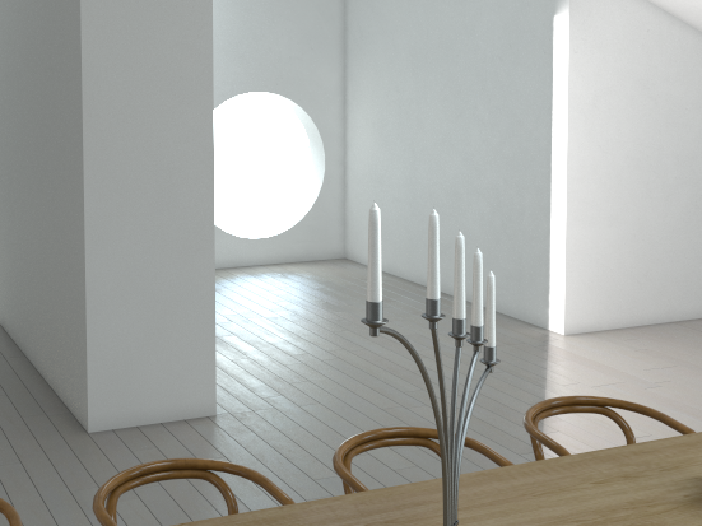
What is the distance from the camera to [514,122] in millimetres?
8305

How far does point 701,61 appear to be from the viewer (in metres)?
8.21

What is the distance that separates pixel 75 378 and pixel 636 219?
4.18m

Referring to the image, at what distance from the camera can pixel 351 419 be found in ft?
20.2

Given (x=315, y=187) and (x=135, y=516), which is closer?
(x=135, y=516)

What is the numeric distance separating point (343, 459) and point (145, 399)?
261 cm

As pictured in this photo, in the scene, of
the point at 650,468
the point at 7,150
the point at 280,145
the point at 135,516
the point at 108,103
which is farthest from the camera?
the point at 280,145

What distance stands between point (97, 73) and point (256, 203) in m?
9.40

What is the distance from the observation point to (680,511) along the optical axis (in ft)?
9.63

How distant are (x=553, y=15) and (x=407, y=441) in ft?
15.7

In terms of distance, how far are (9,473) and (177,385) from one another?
106 cm

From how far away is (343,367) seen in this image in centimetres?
715

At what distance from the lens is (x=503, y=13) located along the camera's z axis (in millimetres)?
8285

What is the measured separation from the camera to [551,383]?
22.5 ft

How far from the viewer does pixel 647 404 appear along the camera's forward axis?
6.49 meters

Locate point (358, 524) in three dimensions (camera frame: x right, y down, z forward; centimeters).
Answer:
(2, 63, 282)

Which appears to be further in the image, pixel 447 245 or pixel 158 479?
pixel 447 245

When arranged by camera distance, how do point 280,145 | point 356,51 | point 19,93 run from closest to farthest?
point 19,93 → point 356,51 → point 280,145

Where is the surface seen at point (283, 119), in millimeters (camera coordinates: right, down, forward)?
(-1075, -2295, 17883)

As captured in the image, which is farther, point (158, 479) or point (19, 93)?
point (19, 93)

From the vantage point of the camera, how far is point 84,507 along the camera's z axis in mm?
4929

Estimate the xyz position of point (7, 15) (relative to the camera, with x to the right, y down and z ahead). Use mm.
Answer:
(-2289, -1637, 7280)

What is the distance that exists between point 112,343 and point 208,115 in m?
1.29
